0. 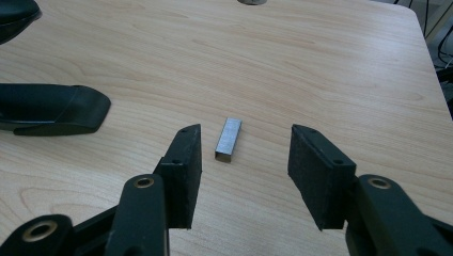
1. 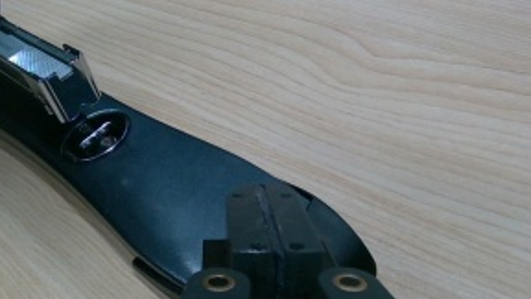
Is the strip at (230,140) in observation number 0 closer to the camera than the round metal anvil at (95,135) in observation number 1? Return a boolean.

False

